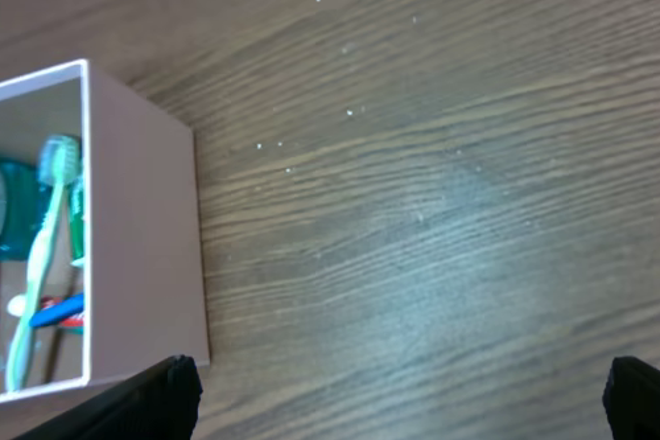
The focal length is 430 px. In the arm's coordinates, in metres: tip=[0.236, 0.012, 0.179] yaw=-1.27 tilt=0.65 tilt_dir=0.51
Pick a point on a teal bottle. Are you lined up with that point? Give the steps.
Teal bottle: at (13, 194)
Where the gripper would land if it went straight down: (443, 336)
Error right in the picture ≈ -0.322 m
Error up in the picture ≈ 0.100 m
Picture right, in the arm's axes = (cos(yaw), sin(yaw)) = (cos(-1.27), sin(-1.27)) = (0.296, -0.955)
Picture up, in the arm's axes = (-sin(yaw), cos(yaw)) = (0.955, 0.296)
Move = error right × picture right + error up × picture up = -0.322 × (0.296, -0.955) + 0.100 × (0.955, 0.296) = (0.000, 0.337) m
New position = tip + move = (0.236, 0.012) + (0.000, 0.337) = (0.236, 0.349) m
Length of the move = √(0.000² + 0.337²) = 0.337 m
Lined up (within 0.02 m)? 0.337 ≥ 0.02, so no
